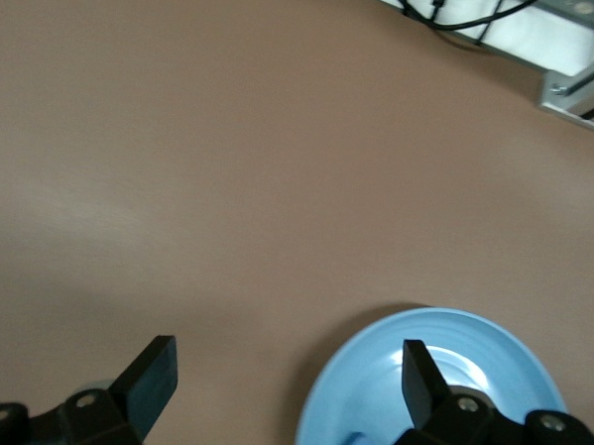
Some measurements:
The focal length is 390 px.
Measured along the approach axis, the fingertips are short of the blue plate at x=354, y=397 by 10.7 centimetres.
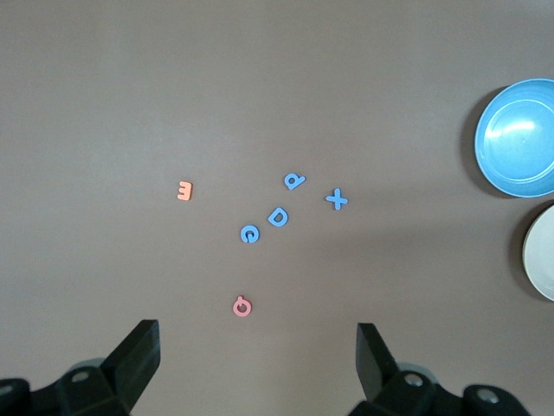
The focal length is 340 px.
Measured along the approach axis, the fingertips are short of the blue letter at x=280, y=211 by 44.3 centimetres.
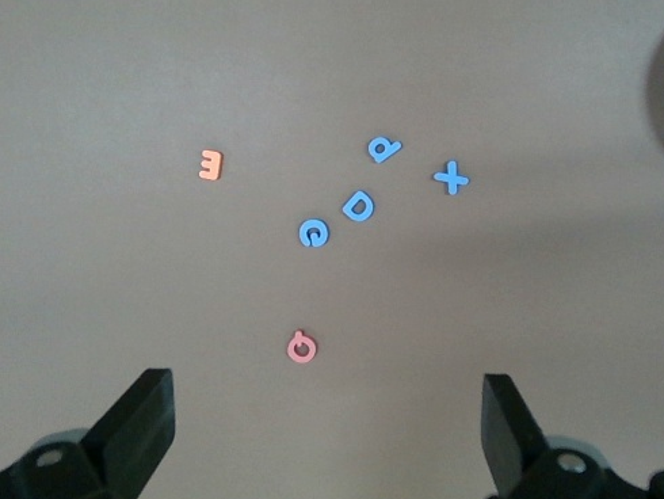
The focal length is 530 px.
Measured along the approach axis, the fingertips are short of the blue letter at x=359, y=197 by 43.6 centimetres.
